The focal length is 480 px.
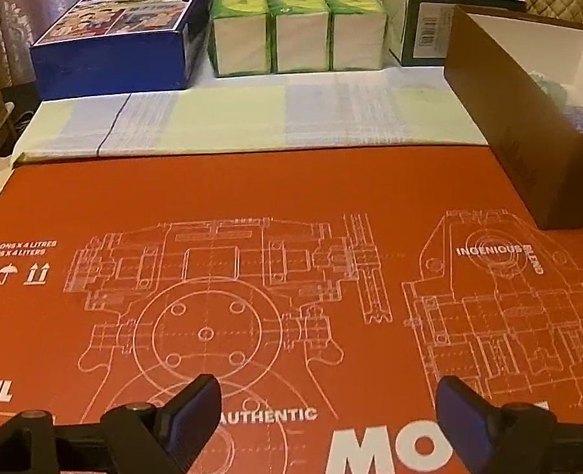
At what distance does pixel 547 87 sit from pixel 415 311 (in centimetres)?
35.3

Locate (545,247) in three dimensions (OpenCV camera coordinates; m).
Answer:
(0.245, 0.008, 0.421)

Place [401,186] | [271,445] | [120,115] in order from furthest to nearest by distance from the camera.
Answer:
[120,115]
[401,186]
[271,445]

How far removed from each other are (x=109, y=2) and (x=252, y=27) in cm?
27.2

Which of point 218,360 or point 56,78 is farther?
point 56,78

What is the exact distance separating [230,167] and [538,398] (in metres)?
0.38

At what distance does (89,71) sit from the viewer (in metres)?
0.61

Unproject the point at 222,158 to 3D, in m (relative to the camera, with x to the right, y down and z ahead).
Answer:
(-0.076, -0.087, 0.526)

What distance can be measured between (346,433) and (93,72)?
0.57m

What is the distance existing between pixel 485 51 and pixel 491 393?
0.41 meters

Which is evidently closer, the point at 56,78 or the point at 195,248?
the point at 195,248

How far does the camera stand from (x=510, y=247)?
42.2 cm

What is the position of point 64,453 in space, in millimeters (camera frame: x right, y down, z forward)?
(-48, 43, 84)

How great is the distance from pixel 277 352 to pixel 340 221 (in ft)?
0.50

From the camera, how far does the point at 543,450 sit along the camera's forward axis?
0.242 feet

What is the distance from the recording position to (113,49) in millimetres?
587

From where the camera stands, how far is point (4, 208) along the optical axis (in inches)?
18.64

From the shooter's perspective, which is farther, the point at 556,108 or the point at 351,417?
the point at 556,108

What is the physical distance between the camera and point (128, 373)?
13.02 inches

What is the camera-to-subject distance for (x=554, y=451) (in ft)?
0.26

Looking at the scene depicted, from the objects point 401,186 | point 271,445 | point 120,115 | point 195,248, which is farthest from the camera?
point 120,115

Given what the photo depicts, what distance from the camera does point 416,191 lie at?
1.585 feet

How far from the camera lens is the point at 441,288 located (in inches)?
15.22
